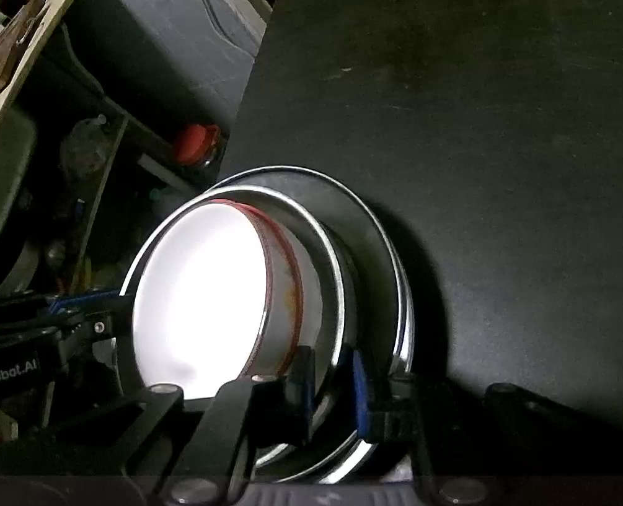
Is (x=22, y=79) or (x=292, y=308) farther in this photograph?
(x=22, y=79)

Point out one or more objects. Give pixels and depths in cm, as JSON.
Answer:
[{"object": "steel bowl", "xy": [325, 275], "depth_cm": 16.5}]

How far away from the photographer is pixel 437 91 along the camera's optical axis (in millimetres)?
255

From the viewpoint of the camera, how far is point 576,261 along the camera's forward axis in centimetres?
18.8

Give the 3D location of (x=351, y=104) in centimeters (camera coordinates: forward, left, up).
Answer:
(28.1, -2.5, 9.5)

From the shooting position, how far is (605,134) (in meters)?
0.198

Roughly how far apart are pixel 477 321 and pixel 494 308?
0.034 feet

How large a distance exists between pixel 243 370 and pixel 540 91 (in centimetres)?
21.3

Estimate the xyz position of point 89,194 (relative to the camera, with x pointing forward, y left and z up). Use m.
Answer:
(1.063, 0.564, 0.146)

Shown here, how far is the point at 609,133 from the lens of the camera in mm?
197

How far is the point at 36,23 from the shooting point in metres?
0.767

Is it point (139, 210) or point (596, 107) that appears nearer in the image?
point (596, 107)

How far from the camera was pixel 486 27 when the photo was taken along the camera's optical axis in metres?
0.255

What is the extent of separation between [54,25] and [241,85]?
541mm

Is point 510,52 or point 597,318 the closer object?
point 597,318

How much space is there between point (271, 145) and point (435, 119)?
110 millimetres

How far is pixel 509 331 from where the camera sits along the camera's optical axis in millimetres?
193

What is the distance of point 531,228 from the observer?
20.3 centimetres
